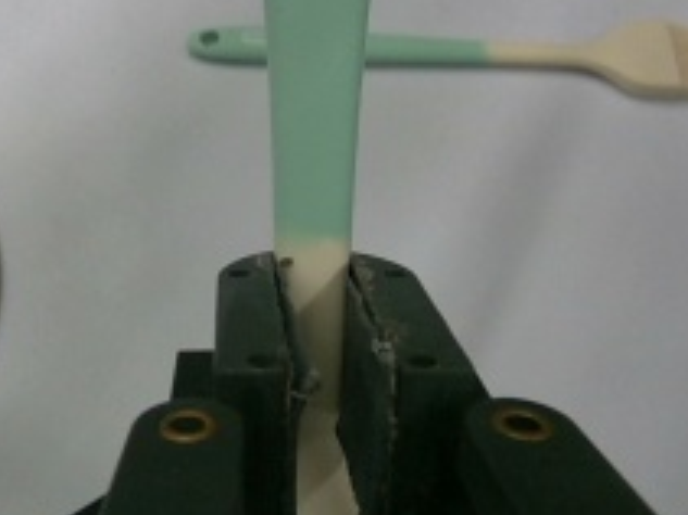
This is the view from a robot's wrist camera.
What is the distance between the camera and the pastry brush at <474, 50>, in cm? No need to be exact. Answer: 27
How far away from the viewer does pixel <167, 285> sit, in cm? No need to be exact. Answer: 22
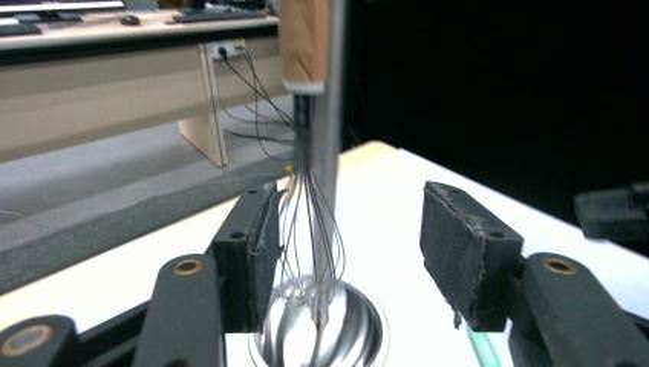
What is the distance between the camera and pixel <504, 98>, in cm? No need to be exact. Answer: 112
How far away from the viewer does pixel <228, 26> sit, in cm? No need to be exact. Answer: 111
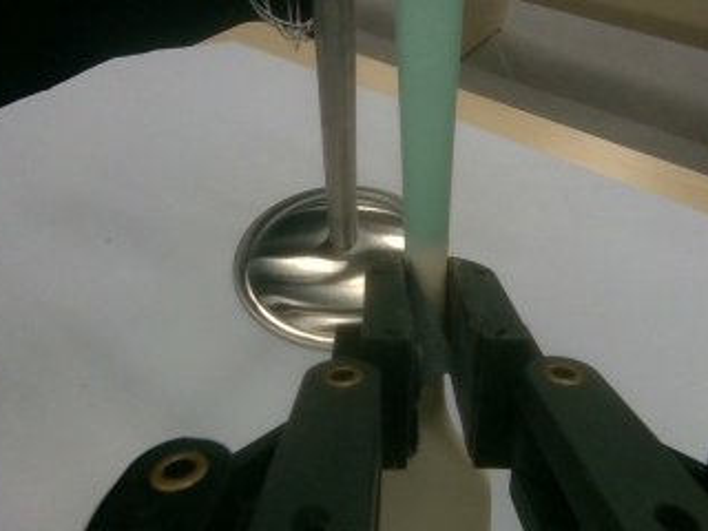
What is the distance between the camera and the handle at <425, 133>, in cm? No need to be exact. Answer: 8
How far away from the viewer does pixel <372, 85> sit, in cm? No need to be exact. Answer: 51
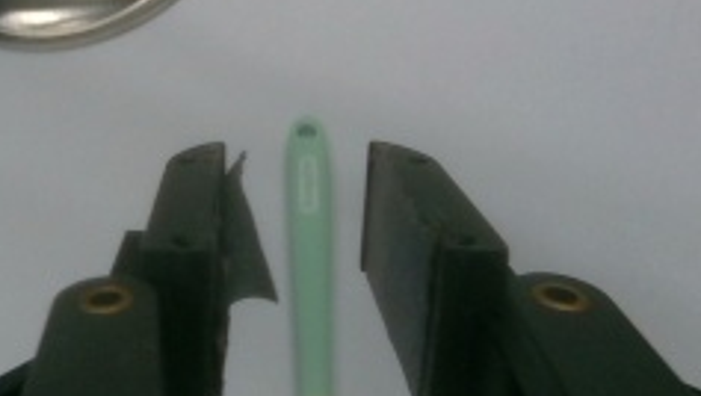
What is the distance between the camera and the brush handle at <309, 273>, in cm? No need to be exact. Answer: 23
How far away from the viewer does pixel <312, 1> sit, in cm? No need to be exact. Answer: 30
